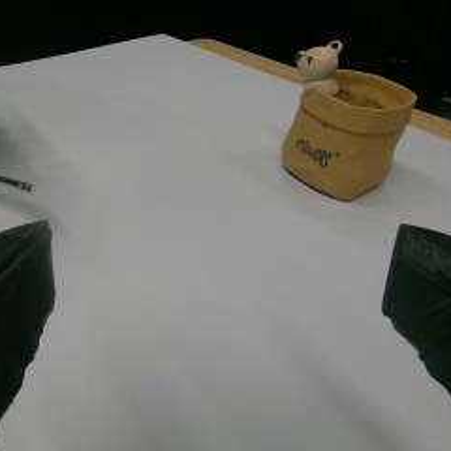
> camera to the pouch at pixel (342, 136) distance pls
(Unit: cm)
Approximately 28.8 cm
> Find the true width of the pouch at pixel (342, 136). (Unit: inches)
Approximately 3.0 in
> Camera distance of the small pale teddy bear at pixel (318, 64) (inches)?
Approximately 11.2 in
